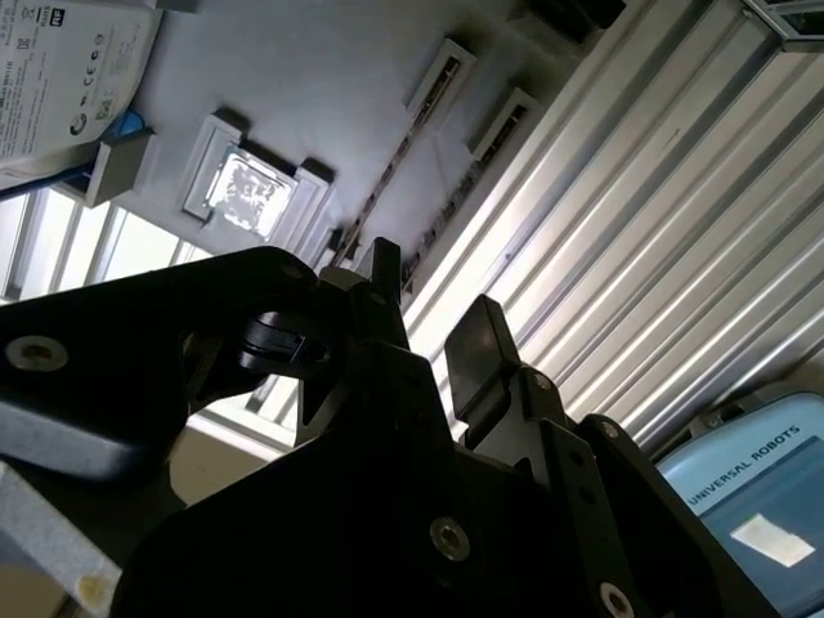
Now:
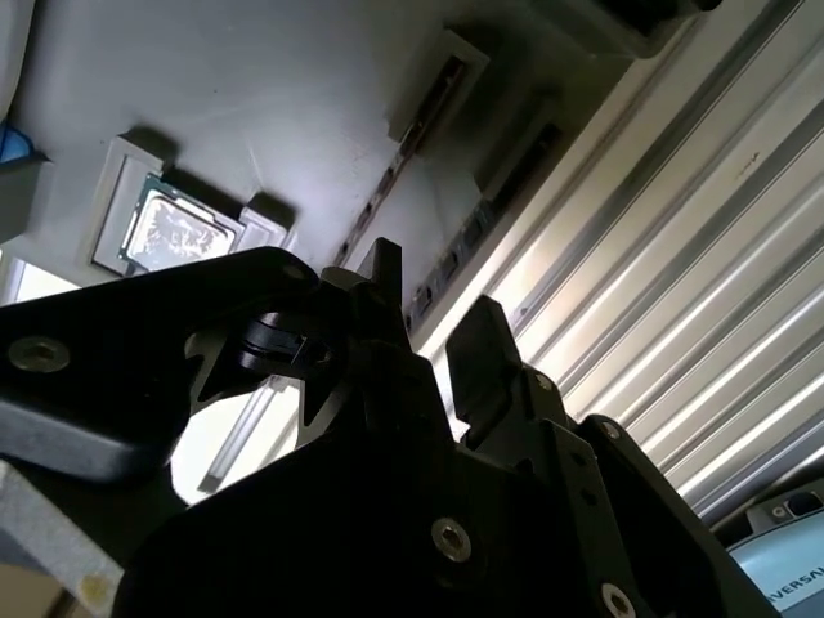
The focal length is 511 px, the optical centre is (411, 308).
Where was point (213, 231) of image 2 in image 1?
[275, 184]
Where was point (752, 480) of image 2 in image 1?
[694, 401]
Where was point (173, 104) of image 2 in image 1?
[248, 92]
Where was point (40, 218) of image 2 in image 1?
[144, 177]
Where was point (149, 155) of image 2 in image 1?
[232, 127]
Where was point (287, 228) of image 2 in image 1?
[329, 183]
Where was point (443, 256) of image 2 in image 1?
[444, 206]
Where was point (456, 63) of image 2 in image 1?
[453, 61]
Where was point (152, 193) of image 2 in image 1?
[232, 156]
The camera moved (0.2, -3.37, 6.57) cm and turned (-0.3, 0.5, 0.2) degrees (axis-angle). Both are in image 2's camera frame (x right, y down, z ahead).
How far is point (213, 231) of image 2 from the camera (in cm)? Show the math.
Match in image 1: (275, 184)
Lens distortion: small
Corrected for the turn = (275, 184) rotated by (0.3, -0.5, -0.2) degrees = (270, 181)
Parallax in x = 270 - 213 = 57 px
Pixels from centre = 270 - 411 = -141 px
Depth = (focal length * move right - pixels from centre * move ahead) / parallax = (511 * 0.2 - (-141) * 6.57) / 57 = (102.2 - (-926.37)) / 57 = 1028.57 / 57 = 18.0 cm
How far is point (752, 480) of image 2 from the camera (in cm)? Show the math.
Match in image 1: (694, 401)
Lens distortion: small
Corrected for the turn = (694, 401) rotated by (0.3, -0.5, -0.2) degrees = (688, 397)
Parallax in y = 397 - 480 = -83 px
Pixels from centre = 397 - 308 = 89 px
Depth = (focal length * move down - pixels from centre * move ahead) / parallax = (511 * (-3.37) - 89 * 6.57) / (-83) = (-1722.07 - 584.73) / (-83) = -2306.8 / (-83) = 27.8 cm
